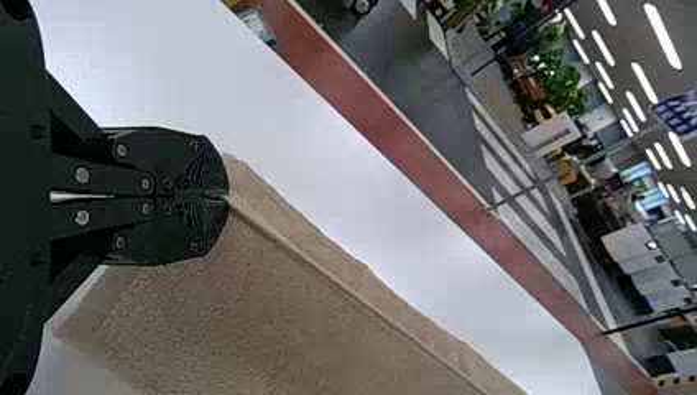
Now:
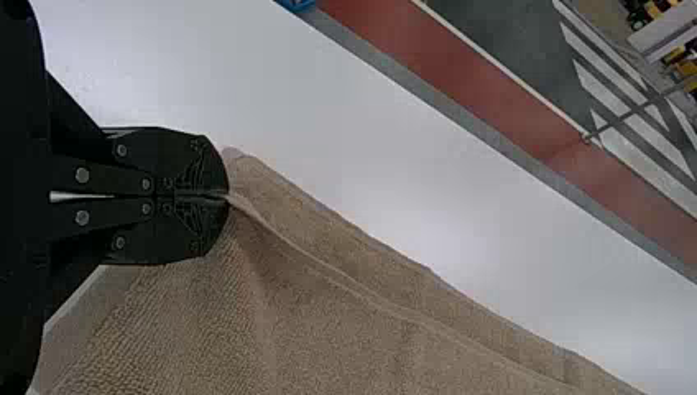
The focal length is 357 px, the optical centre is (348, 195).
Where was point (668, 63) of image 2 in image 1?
[549, 160]
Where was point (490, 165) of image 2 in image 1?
[412, 196]
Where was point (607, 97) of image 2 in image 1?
[504, 178]
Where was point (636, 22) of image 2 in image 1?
[528, 123]
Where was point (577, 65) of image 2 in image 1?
[483, 148]
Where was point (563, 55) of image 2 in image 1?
[472, 138]
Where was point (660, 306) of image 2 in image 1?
[527, 325]
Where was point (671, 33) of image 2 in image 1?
[552, 136]
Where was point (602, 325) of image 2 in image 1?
[485, 328]
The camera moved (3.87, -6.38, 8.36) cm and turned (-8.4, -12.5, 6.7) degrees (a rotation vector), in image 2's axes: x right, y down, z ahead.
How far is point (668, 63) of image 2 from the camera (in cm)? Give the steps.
Same point in image 1: (549, 160)
Lens distortion: small
Without the rotation = (549, 160) rotated by (8.4, 12.5, -6.7) degrees = (667, 61)
Shift in y = 61 - 63 = -2 px, too small to triangulate
Depth by eye ~ 649.4 cm
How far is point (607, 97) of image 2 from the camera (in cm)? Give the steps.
Same point in image 1: (504, 178)
Lens distortion: small
Without the rotation = (504, 178) rotated by (8.4, 12.5, -6.7) degrees = (607, 92)
Shift in y = 92 - 97 = -5 px, too small to triangulate
Depth by eye ~ 414.9 cm
